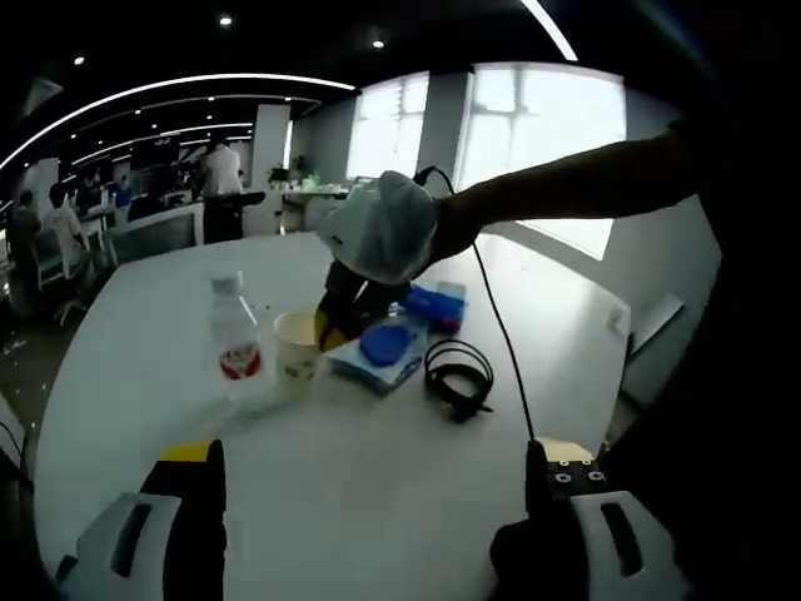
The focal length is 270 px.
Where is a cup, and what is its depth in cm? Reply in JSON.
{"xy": [298, 353], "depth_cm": 29.7}
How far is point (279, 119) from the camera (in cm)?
409.4
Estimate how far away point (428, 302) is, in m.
0.527
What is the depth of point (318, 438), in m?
0.285
